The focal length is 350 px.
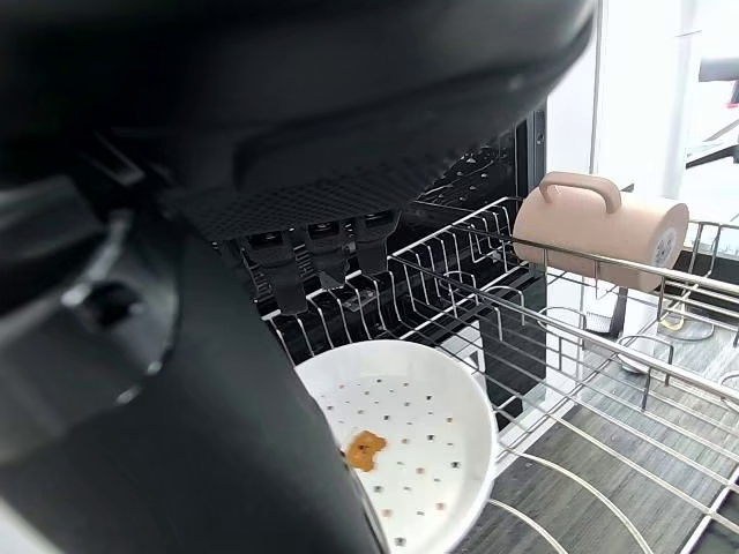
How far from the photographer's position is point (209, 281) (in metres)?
0.060

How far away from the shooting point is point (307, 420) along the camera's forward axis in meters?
0.071

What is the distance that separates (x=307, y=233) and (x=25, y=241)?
0.331 feet

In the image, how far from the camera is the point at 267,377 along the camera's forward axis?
6.4 cm

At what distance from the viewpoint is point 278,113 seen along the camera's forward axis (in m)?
0.050

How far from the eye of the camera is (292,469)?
64 millimetres

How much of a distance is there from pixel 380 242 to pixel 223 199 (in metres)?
0.094

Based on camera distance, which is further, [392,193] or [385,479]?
[385,479]

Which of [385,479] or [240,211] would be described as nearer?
[240,211]

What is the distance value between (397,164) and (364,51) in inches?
1.02

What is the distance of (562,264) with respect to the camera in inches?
14.70

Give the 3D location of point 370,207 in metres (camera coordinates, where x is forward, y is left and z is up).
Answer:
(0.082, 0.000, 0.019)

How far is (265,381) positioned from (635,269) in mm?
353

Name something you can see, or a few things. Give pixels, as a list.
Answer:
- plate [404, 451]

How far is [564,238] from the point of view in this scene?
355 mm

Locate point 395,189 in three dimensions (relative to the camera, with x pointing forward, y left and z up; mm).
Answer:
(78, -6, 22)

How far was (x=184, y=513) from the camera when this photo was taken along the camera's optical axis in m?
0.051

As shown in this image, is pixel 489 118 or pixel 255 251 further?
pixel 255 251
